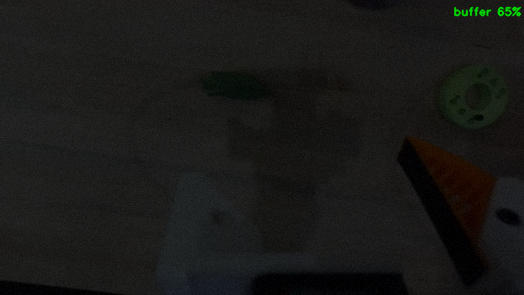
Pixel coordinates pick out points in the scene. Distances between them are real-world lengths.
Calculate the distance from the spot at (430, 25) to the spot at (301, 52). Close to 193 millimeters.
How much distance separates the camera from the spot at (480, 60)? Maybe 442 millimeters.
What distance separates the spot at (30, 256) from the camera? It's 442 millimeters away.
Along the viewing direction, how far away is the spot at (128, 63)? Its depth is about 437 millimeters.
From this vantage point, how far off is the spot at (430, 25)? Somewhere near 439 millimeters.
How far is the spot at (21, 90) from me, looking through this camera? Approximately 436 millimeters.
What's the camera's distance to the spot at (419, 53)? 441 millimeters from the camera.
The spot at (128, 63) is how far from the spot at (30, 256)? Straight line: 320 millimeters.
